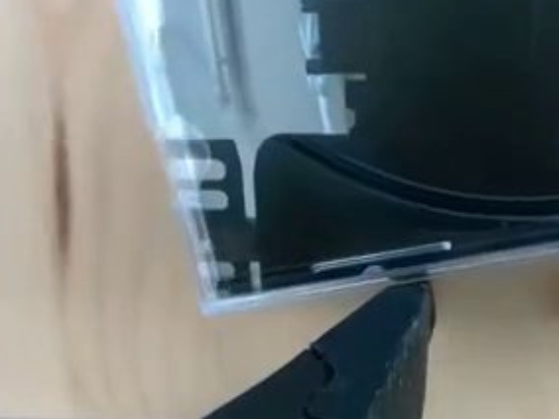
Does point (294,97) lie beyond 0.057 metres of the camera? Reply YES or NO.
YES.
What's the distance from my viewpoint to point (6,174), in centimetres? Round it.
12
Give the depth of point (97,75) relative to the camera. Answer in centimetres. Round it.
11
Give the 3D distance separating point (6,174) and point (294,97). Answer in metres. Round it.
0.05
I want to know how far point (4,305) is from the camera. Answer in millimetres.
127
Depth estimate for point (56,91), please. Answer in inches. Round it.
4
